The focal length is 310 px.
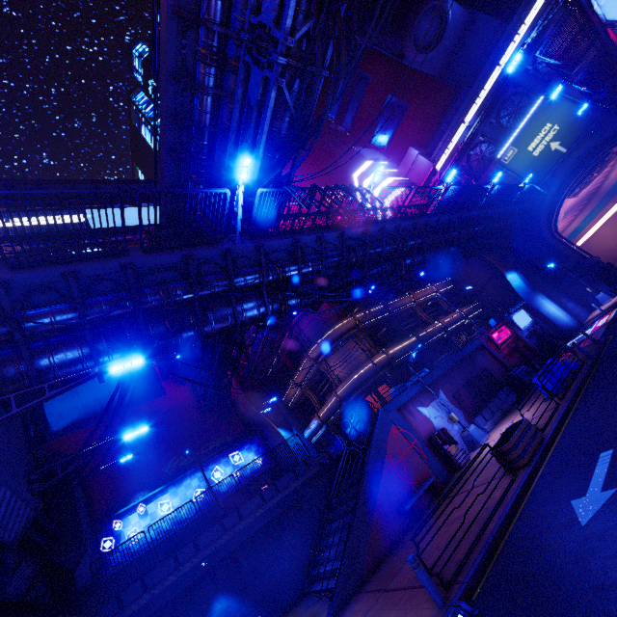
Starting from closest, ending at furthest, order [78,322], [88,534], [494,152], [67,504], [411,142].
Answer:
[78,322], [67,504], [88,534], [494,152], [411,142]

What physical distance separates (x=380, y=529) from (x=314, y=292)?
10.7 meters

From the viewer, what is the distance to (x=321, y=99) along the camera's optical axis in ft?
236

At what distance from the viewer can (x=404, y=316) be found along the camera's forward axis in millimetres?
34781

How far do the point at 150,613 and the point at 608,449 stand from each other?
18775 mm

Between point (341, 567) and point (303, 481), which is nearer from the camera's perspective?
point (341, 567)

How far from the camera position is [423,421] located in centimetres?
1811

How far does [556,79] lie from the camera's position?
30.5 metres

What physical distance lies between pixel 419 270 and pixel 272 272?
12979mm

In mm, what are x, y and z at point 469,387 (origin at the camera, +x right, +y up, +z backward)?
(11130, -5448, -21391)

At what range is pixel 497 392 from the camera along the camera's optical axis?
21.2m

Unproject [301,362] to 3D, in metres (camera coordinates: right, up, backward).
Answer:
(-0.74, -5.60, -31.72)

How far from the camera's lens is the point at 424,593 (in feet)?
26.4

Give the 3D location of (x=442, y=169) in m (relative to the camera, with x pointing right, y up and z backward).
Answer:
(18.06, 18.84, -41.72)

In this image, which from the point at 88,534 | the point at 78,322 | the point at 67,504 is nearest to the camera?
the point at 78,322

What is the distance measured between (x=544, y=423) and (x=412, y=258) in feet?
38.8

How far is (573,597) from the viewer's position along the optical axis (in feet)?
16.9

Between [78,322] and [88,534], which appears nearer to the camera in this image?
[78,322]

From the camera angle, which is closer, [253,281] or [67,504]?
[253,281]

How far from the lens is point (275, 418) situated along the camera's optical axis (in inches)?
1400

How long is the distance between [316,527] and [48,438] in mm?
20634

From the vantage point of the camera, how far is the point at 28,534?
11.5 metres

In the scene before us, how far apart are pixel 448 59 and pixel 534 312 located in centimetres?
3938
